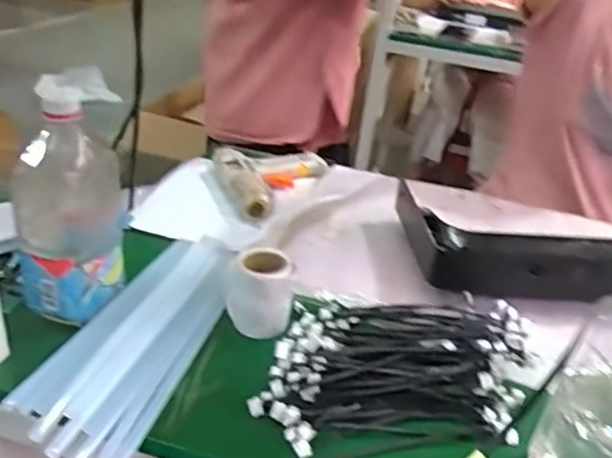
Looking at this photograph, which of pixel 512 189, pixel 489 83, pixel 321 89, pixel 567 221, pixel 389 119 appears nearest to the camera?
pixel 567 221

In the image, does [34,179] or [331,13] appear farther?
[331,13]

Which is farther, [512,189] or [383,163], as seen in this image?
[383,163]

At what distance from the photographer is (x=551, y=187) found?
98.1 centimetres

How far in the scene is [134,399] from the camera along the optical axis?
506mm

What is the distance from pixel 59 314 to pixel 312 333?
0.243 m

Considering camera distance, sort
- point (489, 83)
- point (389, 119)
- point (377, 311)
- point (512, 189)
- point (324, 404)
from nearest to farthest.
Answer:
point (324, 404), point (377, 311), point (512, 189), point (489, 83), point (389, 119)

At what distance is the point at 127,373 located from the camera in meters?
0.528

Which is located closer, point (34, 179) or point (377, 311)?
point (34, 179)

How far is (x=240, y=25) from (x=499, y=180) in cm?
56.8

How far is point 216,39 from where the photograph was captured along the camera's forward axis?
49.03 inches

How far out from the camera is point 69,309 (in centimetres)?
57.2

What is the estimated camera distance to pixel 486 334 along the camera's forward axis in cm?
57.6

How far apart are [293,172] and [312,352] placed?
1.388ft

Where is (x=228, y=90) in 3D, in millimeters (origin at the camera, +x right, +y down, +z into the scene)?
(-162, -288, 1268)

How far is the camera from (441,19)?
2.290 metres

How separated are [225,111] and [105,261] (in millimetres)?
763

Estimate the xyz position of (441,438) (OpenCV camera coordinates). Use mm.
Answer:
(114, 177, 507)

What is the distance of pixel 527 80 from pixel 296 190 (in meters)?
0.420

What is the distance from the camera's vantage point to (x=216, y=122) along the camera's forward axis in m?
1.332

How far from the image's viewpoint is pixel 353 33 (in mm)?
1081

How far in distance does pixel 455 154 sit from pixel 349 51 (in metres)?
1.493

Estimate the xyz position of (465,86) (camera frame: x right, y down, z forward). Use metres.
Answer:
(0.628, -0.563, 2.402)
